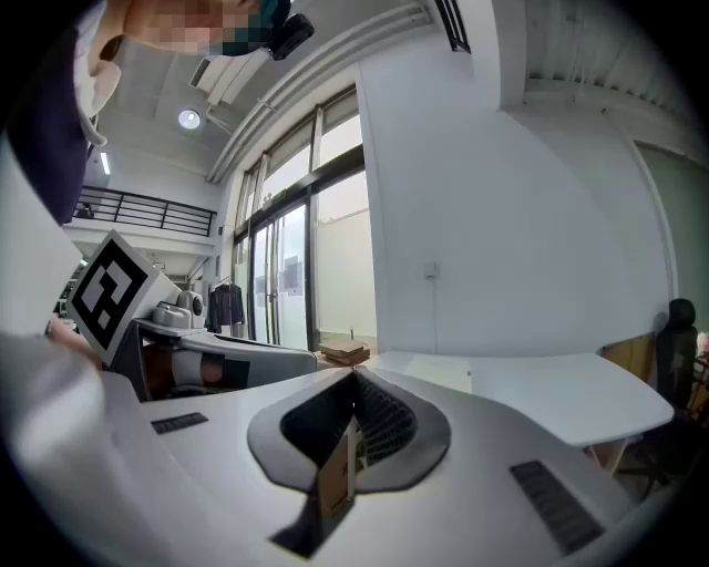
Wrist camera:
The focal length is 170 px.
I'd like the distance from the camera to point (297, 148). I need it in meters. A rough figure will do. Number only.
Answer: 2.40
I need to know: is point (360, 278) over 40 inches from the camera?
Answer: Yep
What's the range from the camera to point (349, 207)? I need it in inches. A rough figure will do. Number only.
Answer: 66
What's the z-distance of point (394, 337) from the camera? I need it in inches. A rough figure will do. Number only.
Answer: 41
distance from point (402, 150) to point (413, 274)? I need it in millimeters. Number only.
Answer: 961
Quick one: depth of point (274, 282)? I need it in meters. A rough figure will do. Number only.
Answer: 2.26
